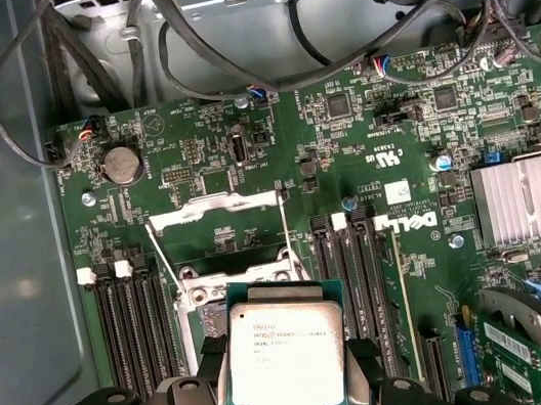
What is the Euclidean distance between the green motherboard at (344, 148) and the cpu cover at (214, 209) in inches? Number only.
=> 3.1
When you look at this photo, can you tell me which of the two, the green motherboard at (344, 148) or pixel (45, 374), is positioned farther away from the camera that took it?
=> green motherboard at (344, 148)
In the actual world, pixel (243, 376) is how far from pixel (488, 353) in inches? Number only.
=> 5.1
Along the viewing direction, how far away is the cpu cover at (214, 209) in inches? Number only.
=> 8.8
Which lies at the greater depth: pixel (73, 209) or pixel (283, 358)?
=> pixel (73, 209)
